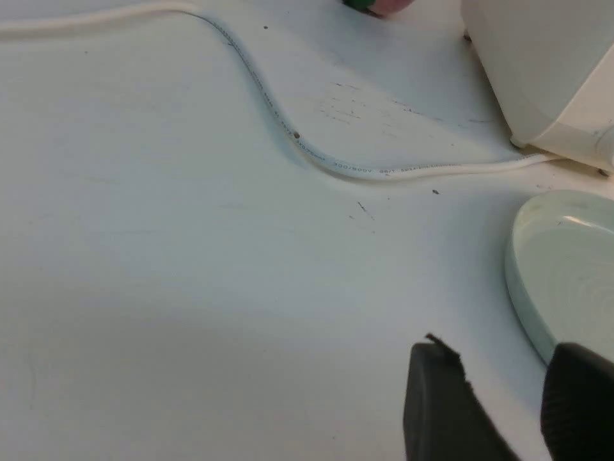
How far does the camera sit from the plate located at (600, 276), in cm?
The camera is 36cm from the plate located at (600, 276).
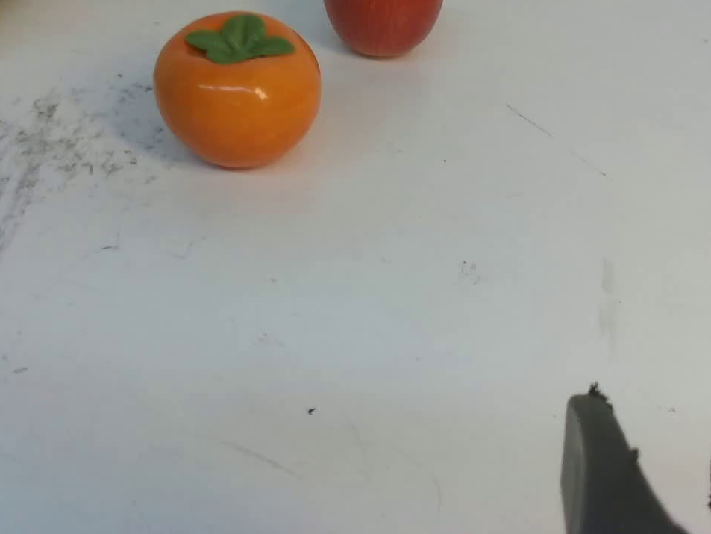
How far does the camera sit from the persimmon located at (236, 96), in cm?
The camera is 33cm from the persimmon located at (236, 96).
